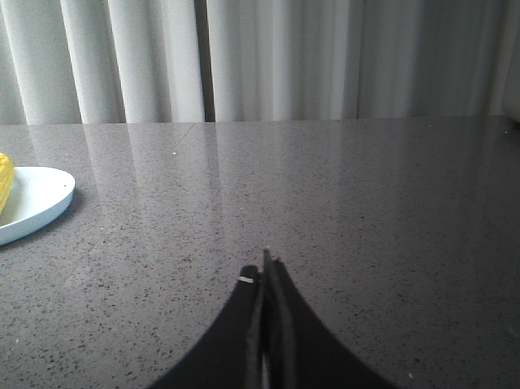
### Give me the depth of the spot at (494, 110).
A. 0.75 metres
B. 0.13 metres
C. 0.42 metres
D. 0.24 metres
A

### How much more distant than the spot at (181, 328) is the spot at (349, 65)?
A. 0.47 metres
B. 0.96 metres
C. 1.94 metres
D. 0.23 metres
A

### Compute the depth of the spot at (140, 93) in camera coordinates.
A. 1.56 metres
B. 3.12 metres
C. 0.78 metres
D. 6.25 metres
C

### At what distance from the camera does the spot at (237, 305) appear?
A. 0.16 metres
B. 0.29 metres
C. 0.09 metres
C

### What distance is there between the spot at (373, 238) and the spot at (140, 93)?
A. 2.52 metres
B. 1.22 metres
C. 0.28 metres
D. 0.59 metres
D

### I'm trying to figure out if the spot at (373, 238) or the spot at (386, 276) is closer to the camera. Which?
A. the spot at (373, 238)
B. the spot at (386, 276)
B

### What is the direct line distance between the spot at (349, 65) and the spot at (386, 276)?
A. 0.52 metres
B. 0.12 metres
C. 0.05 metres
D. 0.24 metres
A

